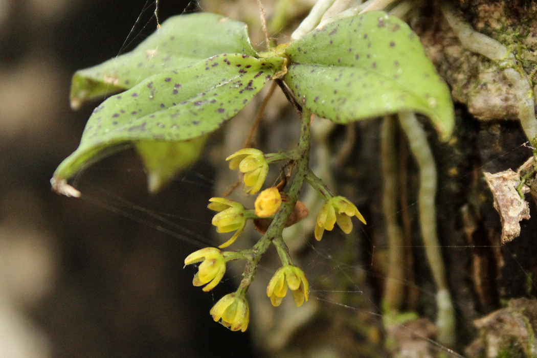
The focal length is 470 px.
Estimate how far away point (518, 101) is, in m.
0.060
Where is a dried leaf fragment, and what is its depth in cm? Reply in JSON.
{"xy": [508, 202], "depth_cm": 5.5}
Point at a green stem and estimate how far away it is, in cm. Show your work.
Pixel: (283, 209)
Edges: (243, 293), (311, 113)
Apparent size = √((311 − 243)² + (293 − 113)²) = 192 px
Real size ≈ 2.4 cm
Depth = focal length × real size ÷ apparent size = 470 × 2.4 ÷ 192 = 5.9 cm
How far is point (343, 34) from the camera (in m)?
0.052
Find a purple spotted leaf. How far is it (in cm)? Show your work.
Pixel: (171, 107)
Edges: (54, 173), (282, 60)
Apparent size = √((282 − 54)² + (173 − 60)²) = 254 px
Real size ≈ 2.9 cm
Depth = focal length × real size ÷ apparent size = 470 × 2.9 ÷ 254 = 5.4 cm
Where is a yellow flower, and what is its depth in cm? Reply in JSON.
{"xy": [336, 216], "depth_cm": 6.0}
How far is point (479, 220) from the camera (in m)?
0.072
